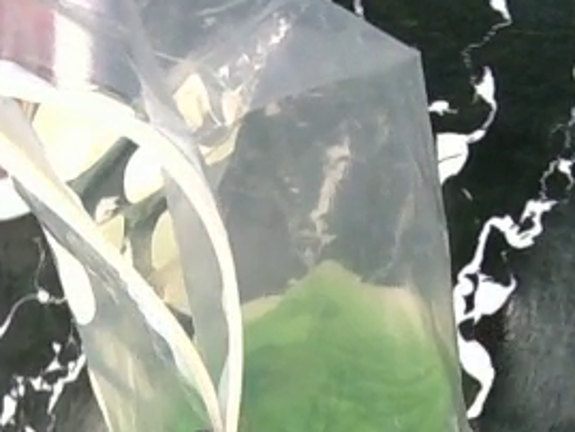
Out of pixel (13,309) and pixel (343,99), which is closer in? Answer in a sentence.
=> In this photo, of pixel (13,309) and pixel (343,99), the one closer to the camera is pixel (343,99).
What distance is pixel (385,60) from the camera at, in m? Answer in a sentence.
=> The camera's distance to pixel (385,60) comes out to 0.281 metres.
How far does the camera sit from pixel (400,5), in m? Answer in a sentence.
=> By my estimate, pixel (400,5) is 0.371 metres from the camera.
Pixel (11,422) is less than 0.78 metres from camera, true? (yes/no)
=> yes
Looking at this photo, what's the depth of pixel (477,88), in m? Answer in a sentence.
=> The estimated depth of pixel (477,88) from the camera is 0.363 metres.
